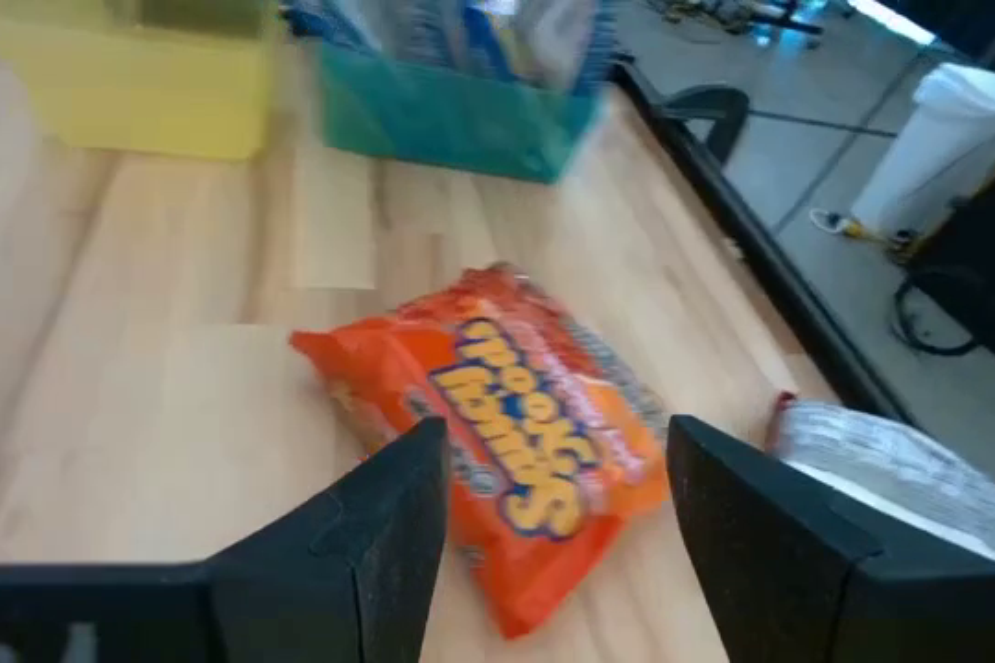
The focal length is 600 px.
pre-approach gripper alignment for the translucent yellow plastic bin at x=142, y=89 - Left by 20.3 centimeters / up by 6.7 centimeters.
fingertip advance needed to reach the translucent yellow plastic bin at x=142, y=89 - 23.8 centimeters.
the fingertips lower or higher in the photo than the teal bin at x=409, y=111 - Lower.
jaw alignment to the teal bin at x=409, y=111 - Left by 7.4 centimeters / up by 5.5 centimeters.
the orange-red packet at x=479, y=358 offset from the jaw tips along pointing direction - 12.1 centimeters.
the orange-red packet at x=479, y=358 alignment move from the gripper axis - Left by 2.3 centimeters / down by 3.5 centimeters.
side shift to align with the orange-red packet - Left by 2.3 centimeters.
